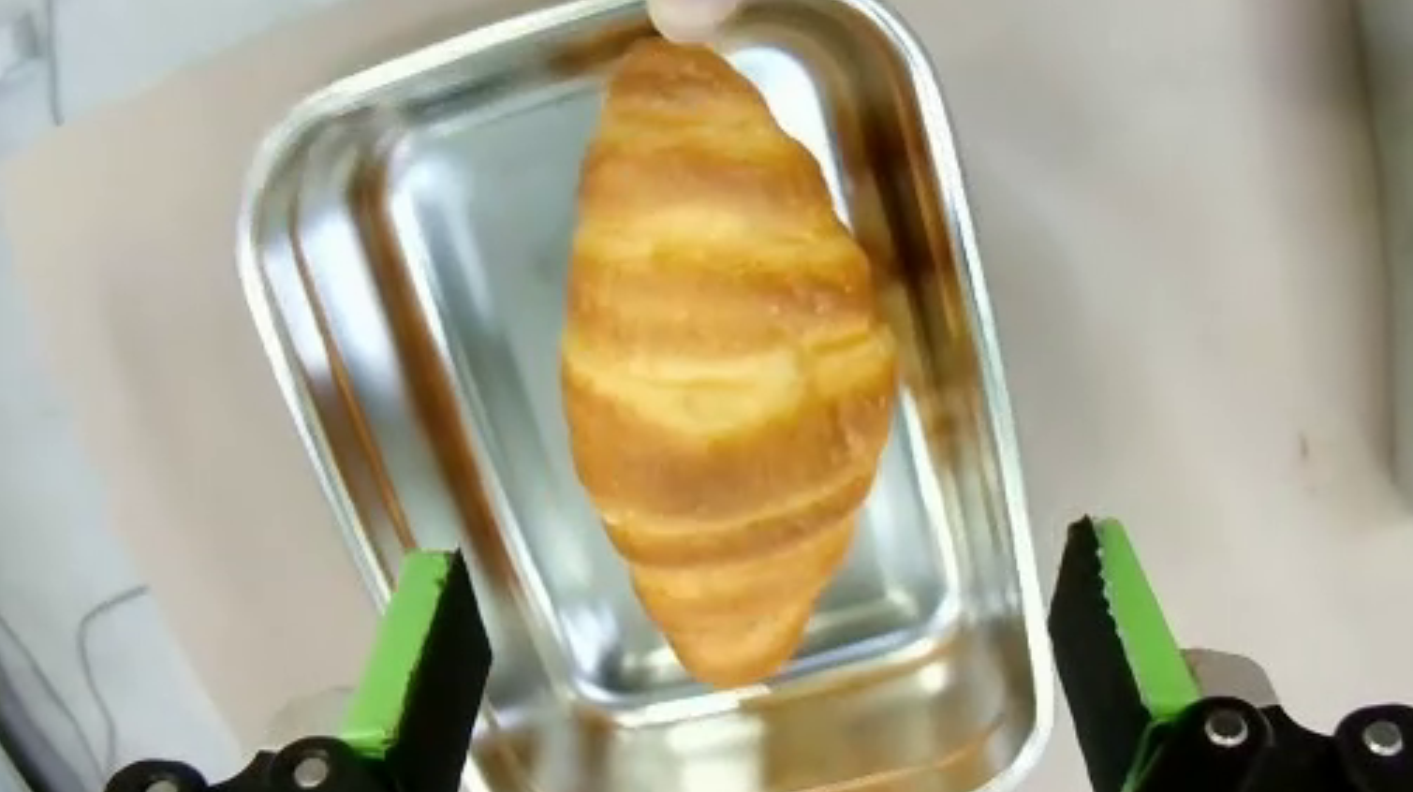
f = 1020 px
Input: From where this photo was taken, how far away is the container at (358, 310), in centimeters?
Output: 20.2 centimeters
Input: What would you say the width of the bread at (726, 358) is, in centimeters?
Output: 6.6 centimeters
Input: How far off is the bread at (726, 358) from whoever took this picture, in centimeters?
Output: 18.5 centimeters
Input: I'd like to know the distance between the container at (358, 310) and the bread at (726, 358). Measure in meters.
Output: 0.077 meters
